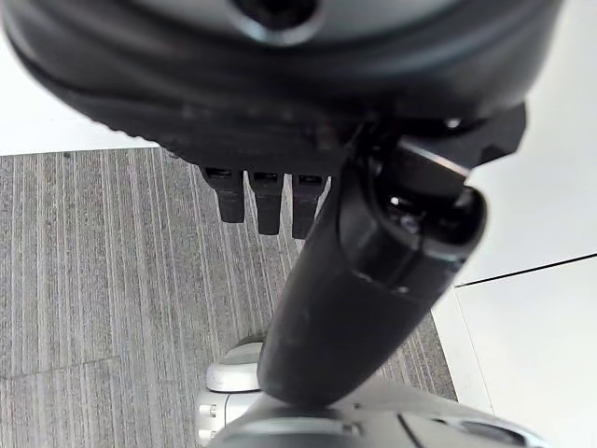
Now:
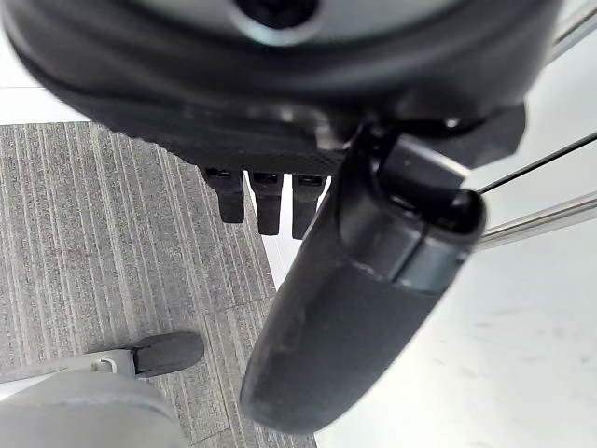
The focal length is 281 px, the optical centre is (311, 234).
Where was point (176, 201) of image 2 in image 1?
hidden
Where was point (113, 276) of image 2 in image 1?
hidden
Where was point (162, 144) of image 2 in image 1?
on the gripper
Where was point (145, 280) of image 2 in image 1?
hidden
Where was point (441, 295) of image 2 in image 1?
on the gripper
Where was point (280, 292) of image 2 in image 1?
on the gripper
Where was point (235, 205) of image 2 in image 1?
on the gripper
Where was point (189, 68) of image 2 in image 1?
on the gripper
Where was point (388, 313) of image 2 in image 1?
on the gripper
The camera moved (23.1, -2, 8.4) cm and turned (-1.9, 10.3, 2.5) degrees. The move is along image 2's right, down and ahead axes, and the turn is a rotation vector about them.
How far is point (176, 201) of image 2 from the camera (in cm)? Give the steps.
In image 1: hidden, so can't triangulate
Estimated depth ≈ 61.1 cm
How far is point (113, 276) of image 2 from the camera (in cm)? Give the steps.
In image 1: hidden, so can't triangulate
Estimated depth ≈ 53.9 cm
